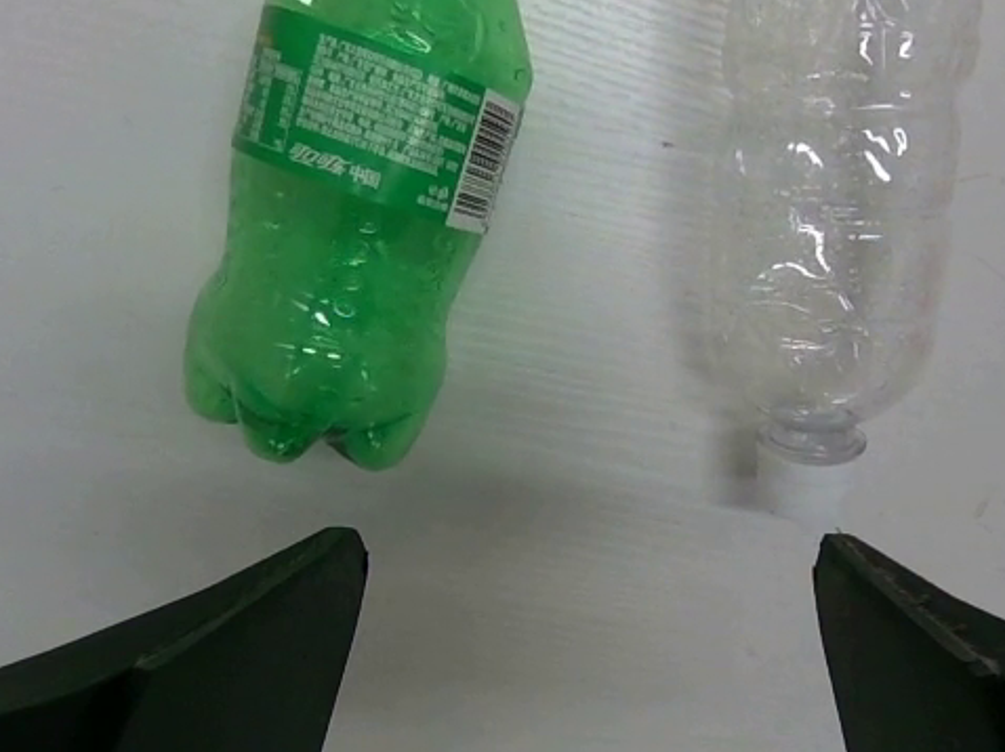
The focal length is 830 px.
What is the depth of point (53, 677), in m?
0.081
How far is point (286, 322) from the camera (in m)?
0.191
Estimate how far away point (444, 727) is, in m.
0.290
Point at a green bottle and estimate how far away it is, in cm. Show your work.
Pixel: (390, 76)
Edges: (233, 167), (487, 225)
Size in pixels = √((487 - 233)² + (225 - 167)²) = 261 px
Actual size ≈ 5.8 cm
Distance = focal length × actual size / size in pixels = 830 × 5.8 / 261 = 18.4 cm
